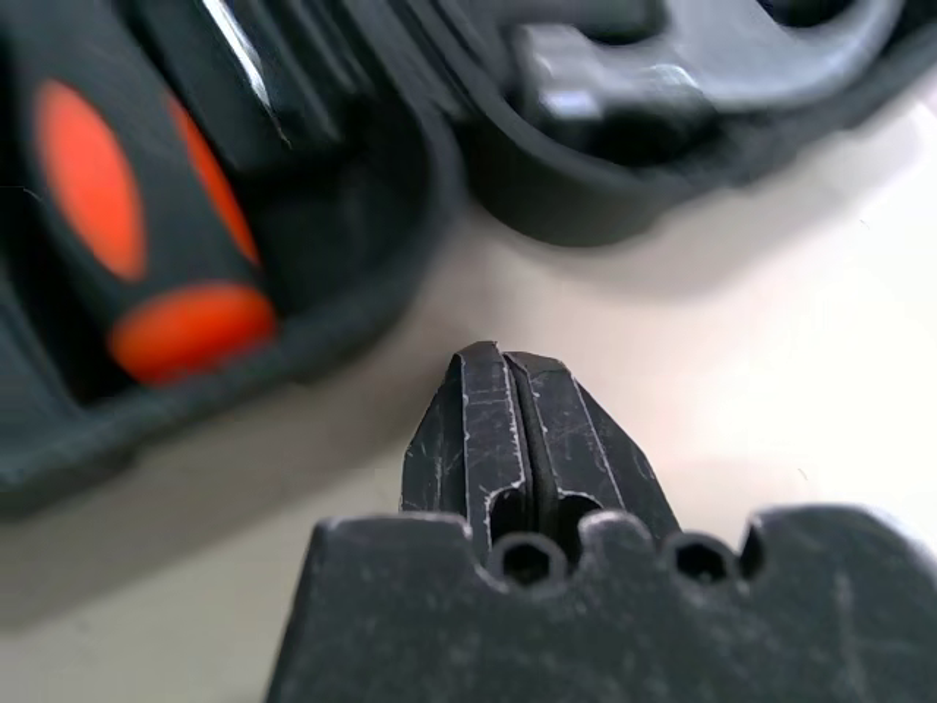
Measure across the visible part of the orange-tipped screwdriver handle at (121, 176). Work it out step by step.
True size ≈ 2.5 cm
Edge pixels: (44, 214), (202, 138)
Apparent size = √((202 - 44)² + (214 - 138)²) = 175 px
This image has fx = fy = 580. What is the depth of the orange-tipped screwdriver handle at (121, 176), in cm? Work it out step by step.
Distance = focal length × true size / apparent size = 580 × 2.5 / 175 = 8.3 cm
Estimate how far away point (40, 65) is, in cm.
8.3
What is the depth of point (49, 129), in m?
0.078
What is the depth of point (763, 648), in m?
0.041
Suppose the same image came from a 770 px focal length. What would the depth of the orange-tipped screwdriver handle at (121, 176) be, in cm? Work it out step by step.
Distance = focal length × true size / apparent size = 770 × 2.5 / 175 = 11.0 cm
